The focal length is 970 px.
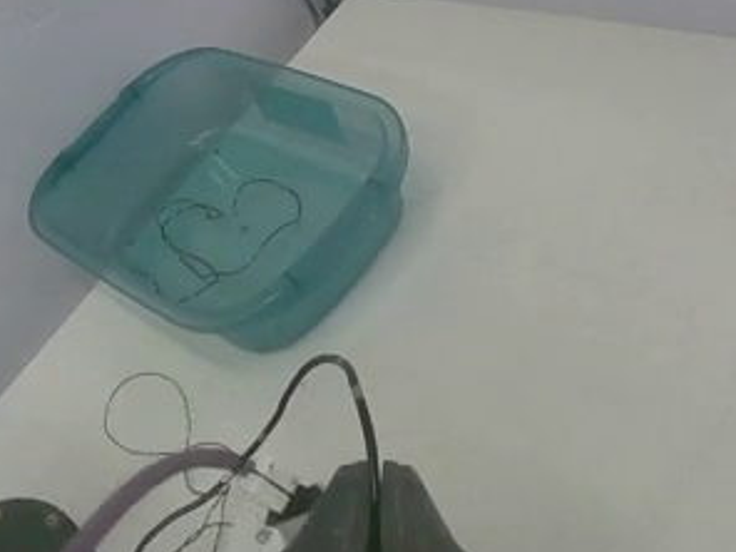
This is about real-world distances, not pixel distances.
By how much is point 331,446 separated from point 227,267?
23.7cm

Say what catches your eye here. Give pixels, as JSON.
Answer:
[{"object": "single cable", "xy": [331, 361]}]

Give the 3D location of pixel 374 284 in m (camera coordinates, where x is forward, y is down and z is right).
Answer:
(0.799, 0.008, 0.006)

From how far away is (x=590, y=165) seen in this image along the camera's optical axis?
79.3 centimetres

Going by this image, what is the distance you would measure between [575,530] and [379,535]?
52.5 cm

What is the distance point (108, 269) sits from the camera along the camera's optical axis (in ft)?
2.85

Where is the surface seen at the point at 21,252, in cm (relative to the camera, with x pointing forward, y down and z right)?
(96.9, -2.3, -34.3)

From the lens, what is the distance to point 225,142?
1000 millimetres

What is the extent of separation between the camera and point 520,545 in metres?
0.60

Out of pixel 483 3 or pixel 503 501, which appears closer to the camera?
pixel 503 501

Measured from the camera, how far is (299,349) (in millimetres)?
786

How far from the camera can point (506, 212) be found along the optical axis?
0.80m

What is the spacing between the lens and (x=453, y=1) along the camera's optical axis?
39.71 inches

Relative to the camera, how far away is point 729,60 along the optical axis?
80.6cm

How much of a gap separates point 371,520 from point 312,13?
111.0 cm

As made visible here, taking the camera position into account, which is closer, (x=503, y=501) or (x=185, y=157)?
(x=503, y=501)

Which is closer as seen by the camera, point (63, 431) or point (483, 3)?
point (63, 431)

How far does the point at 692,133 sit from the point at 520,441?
29.5 cm
